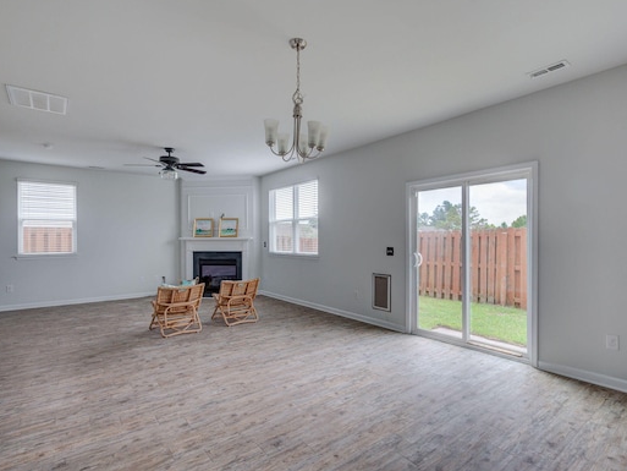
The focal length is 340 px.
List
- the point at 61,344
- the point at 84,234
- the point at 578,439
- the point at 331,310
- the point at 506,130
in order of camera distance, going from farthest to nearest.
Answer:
the point at 84,234, the point at 331,310, the point at 61,344, the point at 506,130, the point at 578,439

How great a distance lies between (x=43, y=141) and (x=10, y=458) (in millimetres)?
4639

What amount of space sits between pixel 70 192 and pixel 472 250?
747 cm

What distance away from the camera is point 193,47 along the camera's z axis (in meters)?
2.66

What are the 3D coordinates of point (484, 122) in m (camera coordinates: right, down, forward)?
(1.93, -1.26, 3.78)

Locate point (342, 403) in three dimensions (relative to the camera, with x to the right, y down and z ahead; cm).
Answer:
(24, 134, 266)

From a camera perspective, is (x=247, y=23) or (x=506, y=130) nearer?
(x=247, y=23)

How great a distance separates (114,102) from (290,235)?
4.10 metres

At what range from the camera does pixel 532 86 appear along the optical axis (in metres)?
3.22

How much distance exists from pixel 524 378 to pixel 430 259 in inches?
67.9

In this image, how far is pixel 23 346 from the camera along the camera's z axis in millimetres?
4195

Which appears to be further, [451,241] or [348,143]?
[348,143]

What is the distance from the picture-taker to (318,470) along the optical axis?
1885 mm

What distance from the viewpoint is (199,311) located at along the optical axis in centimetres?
619

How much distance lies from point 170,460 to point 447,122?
4290mm

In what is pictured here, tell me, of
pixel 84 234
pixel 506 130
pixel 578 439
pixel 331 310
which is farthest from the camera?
pixel 84 234

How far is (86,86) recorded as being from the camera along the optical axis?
130 inches

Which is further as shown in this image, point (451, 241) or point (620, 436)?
point (451, 241)

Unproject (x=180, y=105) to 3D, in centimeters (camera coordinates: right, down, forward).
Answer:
(-146, -142, 381)

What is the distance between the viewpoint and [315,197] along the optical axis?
643cm

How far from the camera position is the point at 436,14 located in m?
2.22

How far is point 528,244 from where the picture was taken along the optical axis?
3430mm

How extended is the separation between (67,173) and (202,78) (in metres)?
5.39
